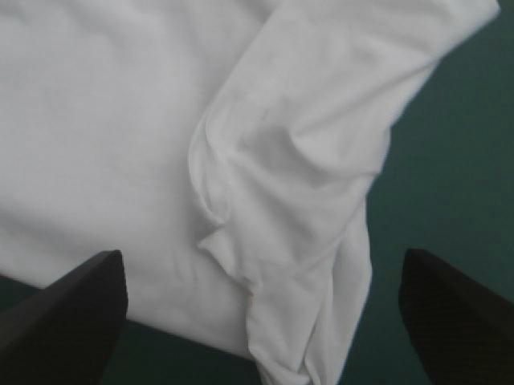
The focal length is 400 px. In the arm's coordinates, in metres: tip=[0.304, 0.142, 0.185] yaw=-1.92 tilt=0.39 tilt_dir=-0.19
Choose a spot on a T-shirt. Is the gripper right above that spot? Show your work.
T-shirt: pixel (204, 138)
Going straight down, the gripper lands at: (267, 241)
Gap right in the image ≈ -0.034 m
Gap up in the image ≈ 0.052 m
Image right, in the arm's axes = (cos(yaw), sin(yaw)) = (cos(-1.92), sin(-1.92)) = (-0.342, -0.940)
Image up, in the arm's axes = (-sin(yaw), cos(yaw)) = (0.940, -0.342)
Move = gap right × image right + gap up × image up = -0.034 × (-0.342, -0.940) + 0.052 × (0.940, -0.342) = (0.061, 0.014) m
Target = tip + move = (0.304, 0.142) + (0.061, 0.014) = (0.365, 0.156) m
Length of the move = √(0.061² + 0.014²) = 0.063 m
Lined up (within 0.02 m)? 0.063 ≥ 0.02, so no
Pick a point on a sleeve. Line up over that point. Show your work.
Sleeve: pixel (290, 142)
Going straight down, the gripper lands at: (267, 241)
Gap right in the image ≈ 0.010 m
Gap up in the image ≈ 0.049 m
Image right, in the arm's axes = (cos(yaw), sin(yaw)) = (cos(-1.92), sin(-1.92)) = (-0.342, -0.940)
Image up, in the arm's axes = (-sin(yaw), cos(yaw)) = (0.940, -0.342)
Move = gap right × image right + gap up × image up = 0.010 × (-0.342, -0.940) + 0.049 × (0.940, -0.342) = (0.043, -0.026) m
Target = tip + move = (0.304, 0.142) + (0.043, -0.026) = (0.347, 0.116) m
Length of the move = √(0.043² + (-0.026)²) = 0.050 m
Lined up already (within 0.02 m)? 0.050 ≥ 0.02, so no
